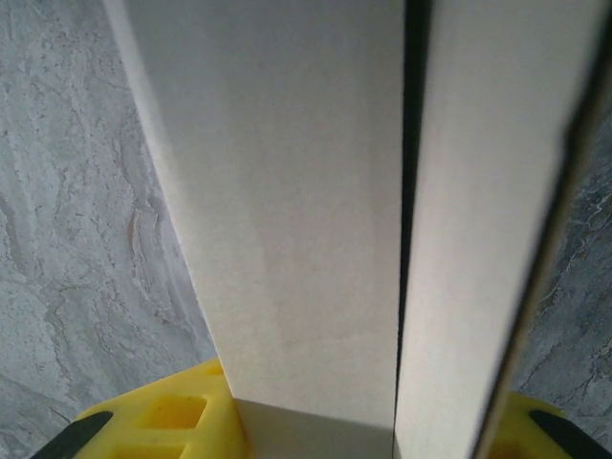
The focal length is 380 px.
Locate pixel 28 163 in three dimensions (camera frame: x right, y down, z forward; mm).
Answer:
(-127, -30, 167)

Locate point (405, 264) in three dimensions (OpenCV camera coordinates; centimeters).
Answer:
(1.4, 0.5, 5.6)

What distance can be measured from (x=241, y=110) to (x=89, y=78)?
0.14m

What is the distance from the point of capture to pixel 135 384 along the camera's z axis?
0.826 feet

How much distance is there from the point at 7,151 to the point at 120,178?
1.85 inches

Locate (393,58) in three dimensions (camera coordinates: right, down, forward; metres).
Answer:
(0.009, -0.019, 0.041)

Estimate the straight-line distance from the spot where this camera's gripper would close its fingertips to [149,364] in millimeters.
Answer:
191

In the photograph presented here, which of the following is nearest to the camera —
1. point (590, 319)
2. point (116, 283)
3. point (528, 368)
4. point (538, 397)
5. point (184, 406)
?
point (184, 406)

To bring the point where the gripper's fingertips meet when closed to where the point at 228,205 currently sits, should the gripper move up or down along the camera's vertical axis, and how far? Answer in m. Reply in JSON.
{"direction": "up", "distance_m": 0.038}

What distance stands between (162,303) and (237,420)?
0.546 feet

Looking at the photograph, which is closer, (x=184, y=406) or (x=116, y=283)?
(x=184, y=406)

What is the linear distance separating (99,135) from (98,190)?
1.10 inches

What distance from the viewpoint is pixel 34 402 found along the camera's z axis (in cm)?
25.2

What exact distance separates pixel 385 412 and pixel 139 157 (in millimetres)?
152

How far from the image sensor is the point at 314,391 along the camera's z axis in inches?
2.69

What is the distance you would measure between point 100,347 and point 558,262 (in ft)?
0.94

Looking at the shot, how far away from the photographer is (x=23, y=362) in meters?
0.23

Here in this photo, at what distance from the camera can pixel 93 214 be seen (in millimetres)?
183

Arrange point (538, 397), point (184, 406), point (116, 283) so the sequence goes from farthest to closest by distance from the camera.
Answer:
1. point (538, 397)
2. point (116, 283)
3. point (184, 406)

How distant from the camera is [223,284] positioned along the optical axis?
5.7 cm

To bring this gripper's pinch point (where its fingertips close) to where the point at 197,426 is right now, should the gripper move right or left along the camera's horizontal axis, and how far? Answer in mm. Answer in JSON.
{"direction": "left", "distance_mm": 19}

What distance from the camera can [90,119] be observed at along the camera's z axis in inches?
6.29

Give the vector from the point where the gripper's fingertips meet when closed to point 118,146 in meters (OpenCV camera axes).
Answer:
(-0.088, -0.072, 0.074)

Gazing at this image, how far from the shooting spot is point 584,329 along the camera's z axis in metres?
0.27

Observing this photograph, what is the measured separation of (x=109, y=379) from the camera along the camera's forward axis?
0.809 feet

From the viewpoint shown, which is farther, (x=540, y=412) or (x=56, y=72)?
(x=56, y=72)
